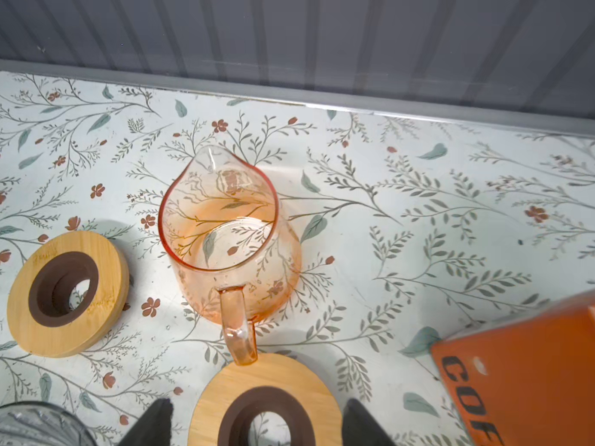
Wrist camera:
Only counting the approach direction, the orange box marked COFFEE at (551,400) is forward of the fingertip plane by 2.1 centimetres.
The side-to-side move that centers the gripper on the orange box marked COFFEE at (551,400) is 12.8 centimetres right.
